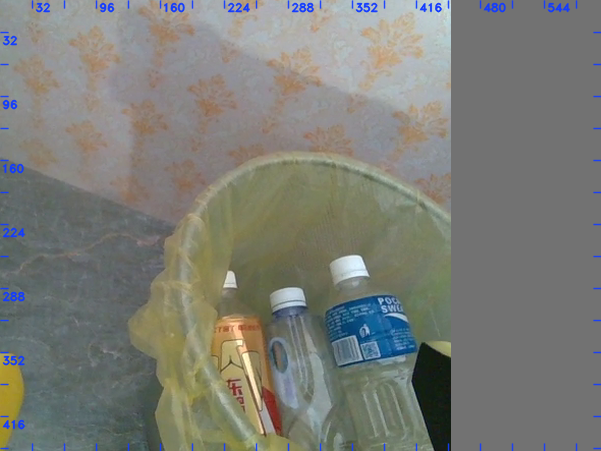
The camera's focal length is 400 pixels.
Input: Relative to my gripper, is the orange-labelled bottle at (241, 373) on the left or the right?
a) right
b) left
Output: a)
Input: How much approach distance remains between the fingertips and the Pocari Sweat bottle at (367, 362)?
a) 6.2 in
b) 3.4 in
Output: a)
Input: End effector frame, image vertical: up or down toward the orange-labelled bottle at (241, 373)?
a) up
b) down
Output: b)
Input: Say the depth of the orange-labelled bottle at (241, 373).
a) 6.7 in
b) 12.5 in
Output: b)
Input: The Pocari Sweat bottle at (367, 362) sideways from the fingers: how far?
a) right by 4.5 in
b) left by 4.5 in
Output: a)
